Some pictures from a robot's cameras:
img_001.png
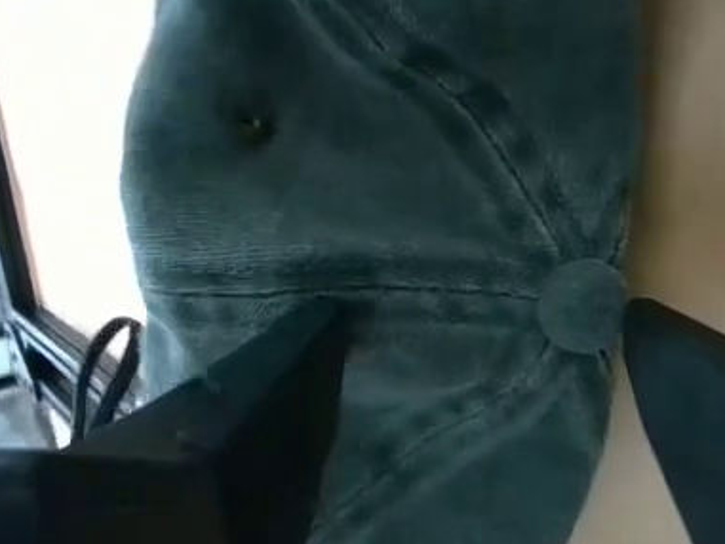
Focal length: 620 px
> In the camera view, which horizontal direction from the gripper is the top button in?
right
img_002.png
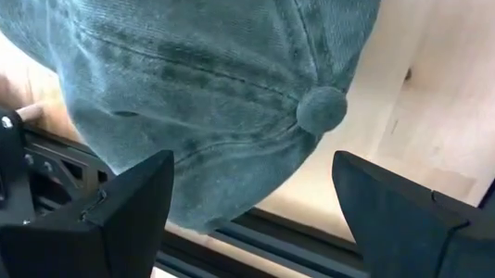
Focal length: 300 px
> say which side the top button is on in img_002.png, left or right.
right
